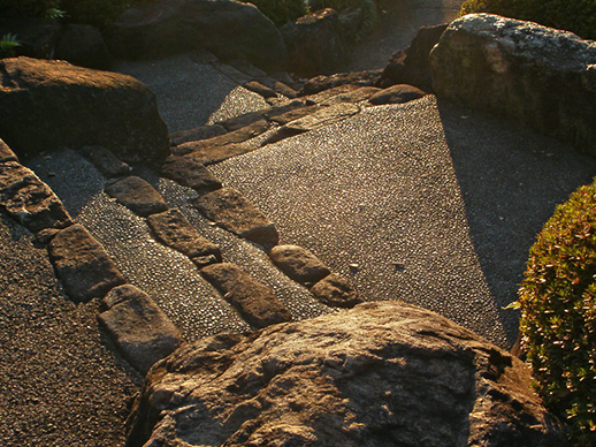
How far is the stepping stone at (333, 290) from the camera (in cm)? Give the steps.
Opposite edges: (326, 276), (351, 307)
Actual span ≈ 26.9 cm
Span in the image = √((351 - 326)² + (307 - 276)²) = 40 px
Focal length ≈ 610 px
Distance = focal length · actual span / span in the image = 610 · 26.9 / 40 = 410.2 cm
